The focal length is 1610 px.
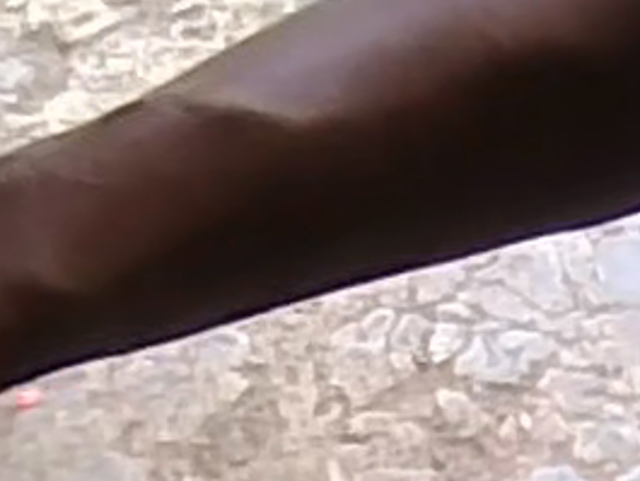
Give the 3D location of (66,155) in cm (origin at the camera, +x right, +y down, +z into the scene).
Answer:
(-5.1, -1.7, 34.2)

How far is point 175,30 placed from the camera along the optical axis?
137.2 centimetres

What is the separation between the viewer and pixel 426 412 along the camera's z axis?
100.4 centimetres

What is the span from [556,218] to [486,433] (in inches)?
22.69

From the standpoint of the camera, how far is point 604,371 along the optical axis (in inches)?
39.39

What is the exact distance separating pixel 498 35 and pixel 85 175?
0.103 metres

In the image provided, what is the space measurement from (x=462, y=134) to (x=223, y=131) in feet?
0.199

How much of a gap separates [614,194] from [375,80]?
89 mm

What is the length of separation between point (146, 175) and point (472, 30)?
0.283 ft

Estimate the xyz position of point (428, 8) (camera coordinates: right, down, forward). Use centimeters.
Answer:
(2.6, -5.5, 38.4)

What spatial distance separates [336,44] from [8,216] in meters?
0.089

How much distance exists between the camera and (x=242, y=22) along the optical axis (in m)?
1.392

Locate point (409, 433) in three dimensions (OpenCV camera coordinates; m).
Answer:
(0.055, 0.119, 0.996)

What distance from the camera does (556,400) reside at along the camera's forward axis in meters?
0.991

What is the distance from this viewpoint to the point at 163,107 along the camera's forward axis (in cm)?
34.6

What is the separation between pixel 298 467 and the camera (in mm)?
983

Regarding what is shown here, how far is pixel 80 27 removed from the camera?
1373mm

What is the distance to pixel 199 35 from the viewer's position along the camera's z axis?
1.372 meters
